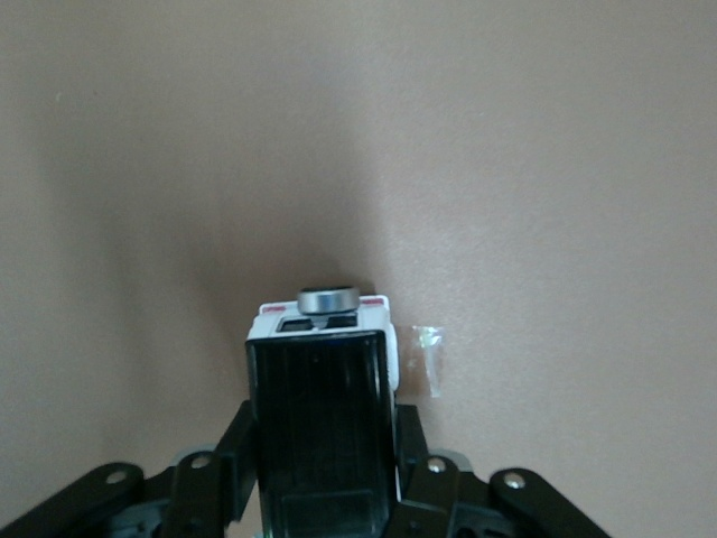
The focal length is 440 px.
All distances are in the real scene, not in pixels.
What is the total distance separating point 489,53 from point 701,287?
13.8cm

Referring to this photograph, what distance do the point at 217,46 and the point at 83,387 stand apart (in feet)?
0.503

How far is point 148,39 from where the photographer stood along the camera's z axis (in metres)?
0.177

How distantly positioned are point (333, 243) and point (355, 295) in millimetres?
39

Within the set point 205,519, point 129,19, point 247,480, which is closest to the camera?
point 205,519

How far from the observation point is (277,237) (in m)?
0.182

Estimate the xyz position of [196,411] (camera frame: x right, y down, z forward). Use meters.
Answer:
(-0.070, 0.060, 0.183)

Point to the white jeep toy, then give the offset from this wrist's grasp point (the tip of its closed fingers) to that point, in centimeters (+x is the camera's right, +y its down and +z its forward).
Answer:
[323,371], offset (-0.1, -2.9, -3.2)

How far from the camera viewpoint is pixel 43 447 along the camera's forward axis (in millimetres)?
182

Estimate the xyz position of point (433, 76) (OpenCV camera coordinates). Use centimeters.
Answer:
(3.0, -8.2, 18.2)

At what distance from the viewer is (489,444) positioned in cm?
18.8

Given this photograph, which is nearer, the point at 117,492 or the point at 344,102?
the point at 117,492

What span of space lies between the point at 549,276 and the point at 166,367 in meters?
0.168

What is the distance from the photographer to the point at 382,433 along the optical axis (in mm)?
134

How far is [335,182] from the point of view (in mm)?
182

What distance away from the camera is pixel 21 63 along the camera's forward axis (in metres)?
0.176

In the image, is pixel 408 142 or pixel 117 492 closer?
pixel 117 492

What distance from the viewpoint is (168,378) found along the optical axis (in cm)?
18.2

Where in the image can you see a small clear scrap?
[428, 356]
